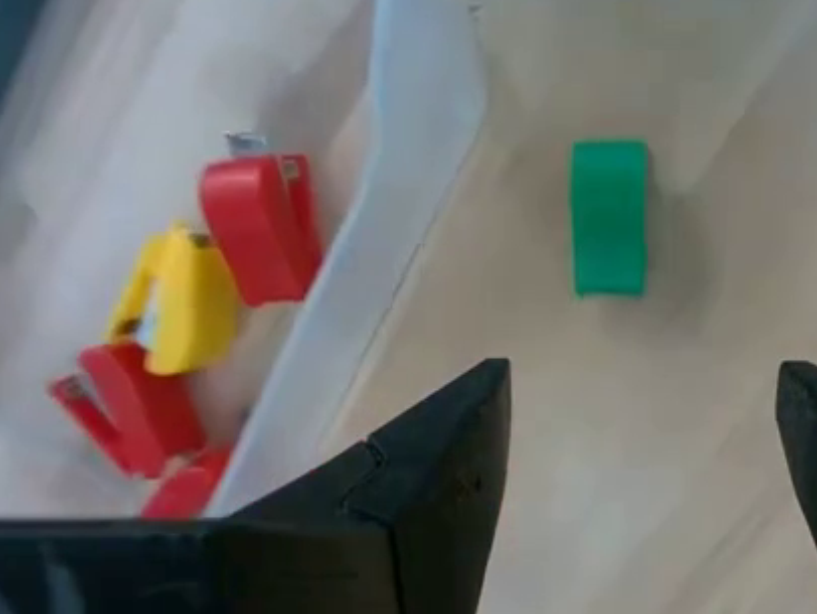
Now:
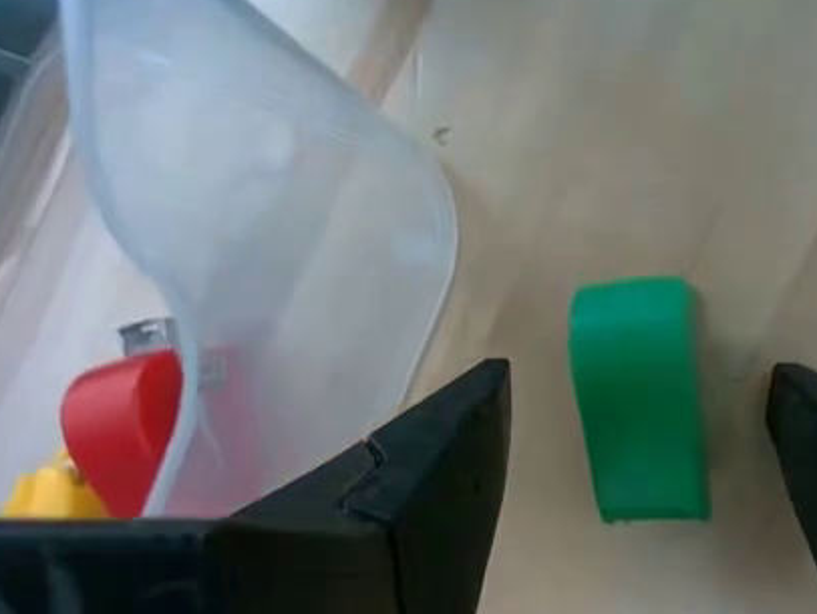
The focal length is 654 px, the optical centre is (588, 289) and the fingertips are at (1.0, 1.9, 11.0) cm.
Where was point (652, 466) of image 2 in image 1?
[617, 260]
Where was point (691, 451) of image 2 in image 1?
[639, 255]
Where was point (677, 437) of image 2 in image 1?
[631, 245]
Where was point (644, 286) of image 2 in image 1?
[623, 147]
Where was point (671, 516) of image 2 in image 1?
[622, 292]
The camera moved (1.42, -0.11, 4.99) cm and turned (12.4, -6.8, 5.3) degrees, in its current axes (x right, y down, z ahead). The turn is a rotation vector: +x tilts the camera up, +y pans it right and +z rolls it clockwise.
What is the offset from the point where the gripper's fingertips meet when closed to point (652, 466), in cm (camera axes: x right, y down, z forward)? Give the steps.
Match in image 1: (617, 260)
Lens distortion: small
Corrected for the turn = (617, 260) rotated by (-12.4, 6.8, -5.3) degrees = (700, 397)
Parallax in y = 397 - 466 = -69 px
Pixels from centre = 397 - 289 = 108 px
Depth = (focal length * move down - pixels from centre * move ahead) / parallax = (654 * (-0.11) - 108 * 4.99) / (-69) = (-71.94 - 538.92) / (-69) = -610.86 / (-69) = 8.9 cm
Right of the camera = (x - centre x) * depth / focal length = (652 - 588) * 8.9 / 654 = 0.9 cm
Down from the camera = (y - centre y) * depth / focal length = (466 - 289) * 8.9 / 654 = 2.4 cm
Offset = (right, down, depth) - fingertips = (0.9, 2.4, 8.9) - (1.0, 1.9, 11.0) = (-0.1, 0.5, -2.1) cm
If I closed now, would that point be between the fingertips? yes
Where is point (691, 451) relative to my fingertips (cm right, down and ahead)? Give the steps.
Match in image 1: (639, 255)
Lens distortion: small
Corrected for the turn = (639, 255) rotated by (-12.4, 6.8, -5.3) degrees = (723, 390)
Parallax in y = 390 - 451 = -61 px
Pixels from centre = 390 - 289 = 101 px
Depth = (focal length * move down - pixels from centre * move ahead) / parallax = (654 * (-0.11) - 101 * 4.99) / (-61) = (-71.94 - 503.99) / (-61) = -575.93 / (-61) = 9.4 cm
Right of the camera = (x - centre x) * depth / focal length = (691 - 588) * 9.4 / 654 = 1.5 cm
Down from the camera = (y - centre y) * depth / focal length = (451 - 289) * 9.4 / 654 = 2.3 cm
Offset = (right, down, depth) - fingertips = (1.5, 2.3, 9.4) - (1.0, 1.9, 11.0) = (0.5, 0.4, -1.6) cm
If I closed now, would that point be between the fingertips? yes
